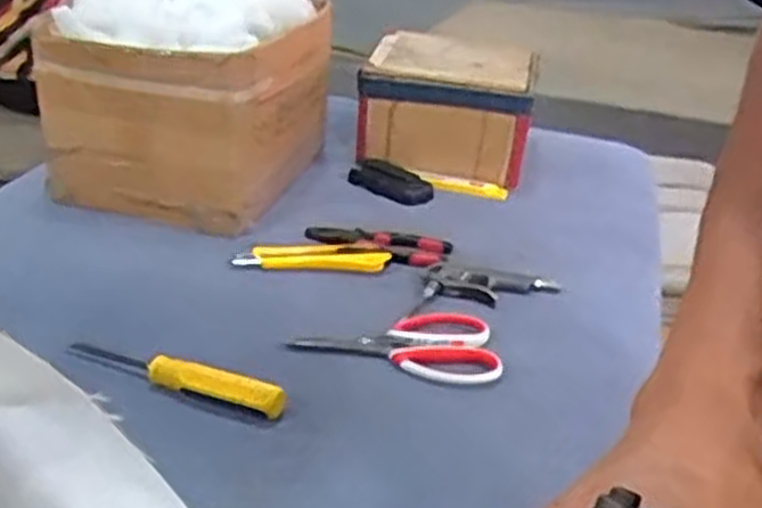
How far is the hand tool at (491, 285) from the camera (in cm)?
91.8
